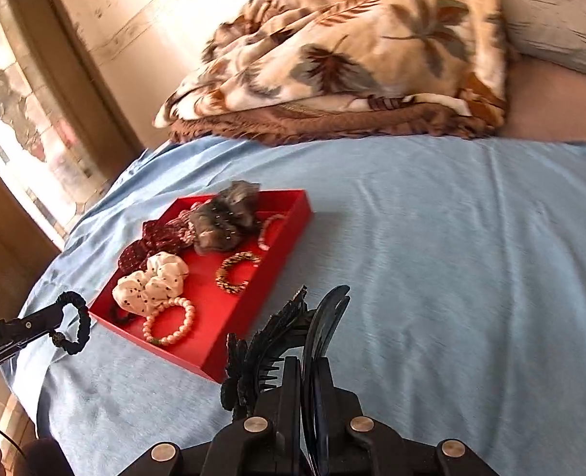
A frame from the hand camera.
**Tell me how far into the scene the spot at pixel x=322, y=315 sits, measured from the camera. Give it in inches.**
approx. 5 inches

**For my depth test, please say which of the spot at pixel x=155, y=456 and the spot at pixel x=299, y=389 is the farther object.**
the spot at pixel x=299, y=389

**Say the depth of the spot at pixel x=390, y=290. Give it in inches.**
approx. 10 inches

**whats closer to the camera the spot at pixel x=313, y=88 or the spot at pixel x=527, y=270**
the spot at pixel x=527, y=270

**Quick one: depth of the spot at pixel x=346, y=319 (inches)?**
approx. 10 inches

**Could you tell me how far apart the spot at pixel x=322, y=315 and the spot at pixel x=155, y=456 really are (inches)?**
approx. 3 inches

